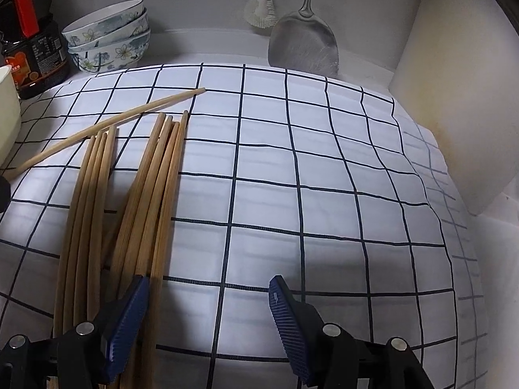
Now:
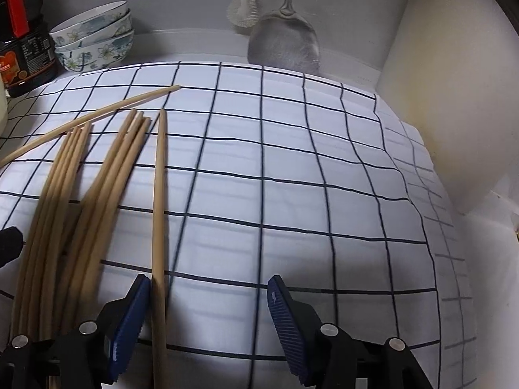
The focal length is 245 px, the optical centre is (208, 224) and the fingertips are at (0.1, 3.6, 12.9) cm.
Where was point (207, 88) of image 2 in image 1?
[233, 91]
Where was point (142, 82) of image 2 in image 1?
[165, 84]
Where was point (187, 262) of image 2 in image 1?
[236, 273]
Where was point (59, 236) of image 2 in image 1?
[98, 248]
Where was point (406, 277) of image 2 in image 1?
[427, 279]
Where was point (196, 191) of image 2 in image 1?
[235, 200]
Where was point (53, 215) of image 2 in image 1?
[89, 226]
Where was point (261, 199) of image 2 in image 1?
[298, 207]
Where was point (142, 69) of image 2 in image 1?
[163, 71]
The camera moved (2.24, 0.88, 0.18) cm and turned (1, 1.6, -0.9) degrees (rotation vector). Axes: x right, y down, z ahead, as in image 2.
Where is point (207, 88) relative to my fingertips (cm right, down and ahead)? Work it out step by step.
Match in image 1: (233, 91)
Lens distortion: too large to triangulate
Depth by eye ≈ 22.6 cm
Right of the camera ≈ -0.1 cm
Down from the camera ≈ -14.3 cm
Offset = (right, down, depth) − fingertips = (-0.1, -14.3, 22.6) − (0.1, 3.6, 12.9) = (-0.2, -17.9, 9.7) cm
Between the fingers? no
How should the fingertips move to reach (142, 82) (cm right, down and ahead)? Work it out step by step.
Match in image 1: (165, 84)
Lens distortion: too large to triangulate
Depth by eye ≈ 22.9 cm
Right of the camera ≈ -7.3 cm
Down from the camera ≈ -15.8 cm
Offset = (right, down, depth) − fingertips = (-7.3, -15.8, 22.9) − (0.1, 3.6, 12.9) = (-7.4, -19.4, 10.0) cm
Between the fingers? no
